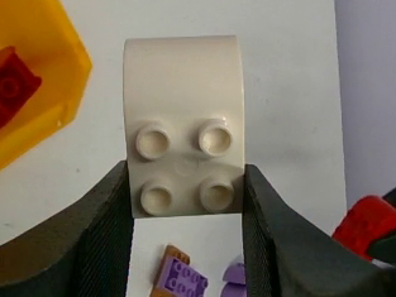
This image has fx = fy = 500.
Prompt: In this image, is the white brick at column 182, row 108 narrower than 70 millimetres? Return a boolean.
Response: True

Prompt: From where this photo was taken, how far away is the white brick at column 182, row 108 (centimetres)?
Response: 13 centimetres.

